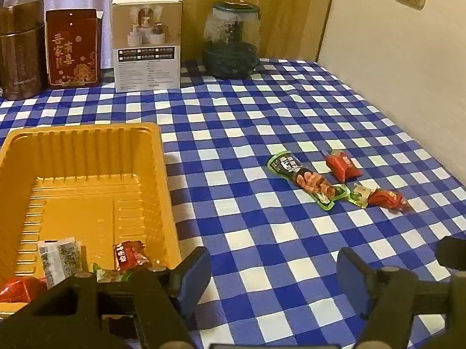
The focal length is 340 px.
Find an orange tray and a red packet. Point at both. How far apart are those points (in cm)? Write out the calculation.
Orange tray: pixel (81, 143), depth: about 39.4 cm
Red packet: pixel (343, 166), depth: about 48.3 cm
Difference in the image plane: about 35.6 cm
Depth difference = 48.3 - 39.4 = 8.9 cm
Total distance = sqrt(difference in the image plane^2 + depth difference^2) = sqrt(35.6^2 + 8.9^2) = 36.7 cm
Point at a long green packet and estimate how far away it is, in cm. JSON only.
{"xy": [307, 179], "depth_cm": 45.4}
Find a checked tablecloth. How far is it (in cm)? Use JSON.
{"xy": [239, 121], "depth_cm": 59.1}
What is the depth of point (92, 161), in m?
0.409
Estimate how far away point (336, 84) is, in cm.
80.4
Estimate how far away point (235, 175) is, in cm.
47.0
